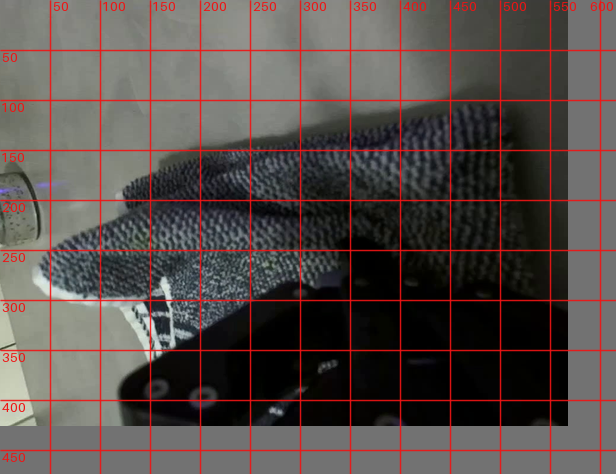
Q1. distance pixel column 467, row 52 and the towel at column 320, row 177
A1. 65 mm.

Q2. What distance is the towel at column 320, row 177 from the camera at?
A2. 167 mm.

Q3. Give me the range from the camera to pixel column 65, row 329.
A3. 481 mm.

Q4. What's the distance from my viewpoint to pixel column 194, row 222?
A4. 183 mm.

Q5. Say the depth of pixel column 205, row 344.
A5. 98 mm.

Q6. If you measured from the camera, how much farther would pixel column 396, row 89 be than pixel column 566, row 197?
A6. 31 mm.

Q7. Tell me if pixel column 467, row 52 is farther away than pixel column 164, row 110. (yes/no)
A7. No.

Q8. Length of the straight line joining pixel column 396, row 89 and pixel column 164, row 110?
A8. 157 mm.

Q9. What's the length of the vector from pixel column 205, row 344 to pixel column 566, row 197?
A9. 114 mm.

